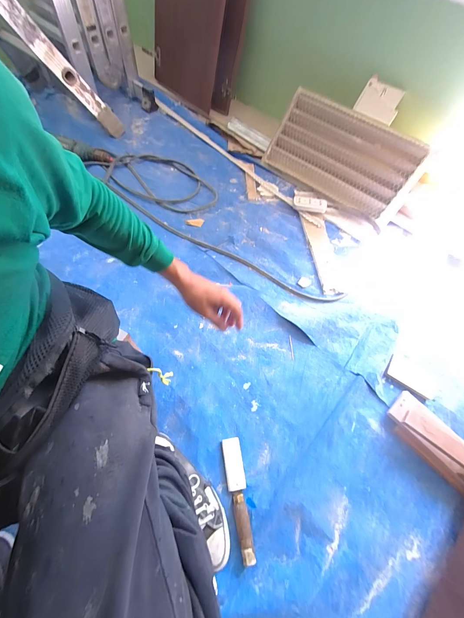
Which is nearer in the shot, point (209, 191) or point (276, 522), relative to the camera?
point (276, 522)

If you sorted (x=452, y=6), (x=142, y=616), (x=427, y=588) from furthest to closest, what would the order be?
(x=452, y=6), (x=427, y=588), (x=142, y=616)

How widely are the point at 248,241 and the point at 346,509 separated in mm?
771

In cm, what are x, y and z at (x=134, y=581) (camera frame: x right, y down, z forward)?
(-7.8, 21.6, 21.4)

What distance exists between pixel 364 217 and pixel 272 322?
51.6cm

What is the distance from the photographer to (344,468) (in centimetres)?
66.4

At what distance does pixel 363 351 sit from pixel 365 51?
3.525 feet

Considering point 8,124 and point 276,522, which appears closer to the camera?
point 8,124

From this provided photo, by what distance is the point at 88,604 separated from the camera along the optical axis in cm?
19.3

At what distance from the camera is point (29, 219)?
6.88 inches

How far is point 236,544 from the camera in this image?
1.901ft

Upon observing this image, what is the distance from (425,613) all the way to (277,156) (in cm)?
126.6

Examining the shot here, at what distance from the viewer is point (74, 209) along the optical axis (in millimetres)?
310

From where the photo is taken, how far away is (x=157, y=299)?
0.798 m

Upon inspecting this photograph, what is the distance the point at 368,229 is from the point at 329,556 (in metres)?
0.910

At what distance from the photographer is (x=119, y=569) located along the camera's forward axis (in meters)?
0.208

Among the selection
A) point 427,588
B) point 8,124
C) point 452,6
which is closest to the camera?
point 8,124

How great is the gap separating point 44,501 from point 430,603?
73.2cm

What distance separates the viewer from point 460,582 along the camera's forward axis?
0.515 metres

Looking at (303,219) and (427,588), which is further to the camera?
(303,219)

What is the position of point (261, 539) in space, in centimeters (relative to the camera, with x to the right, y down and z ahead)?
(5.9, 49.1, 58.7)

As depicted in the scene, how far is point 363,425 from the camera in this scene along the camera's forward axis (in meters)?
0.704

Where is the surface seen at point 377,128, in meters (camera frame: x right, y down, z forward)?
(0.465, -0.583, 0.858)
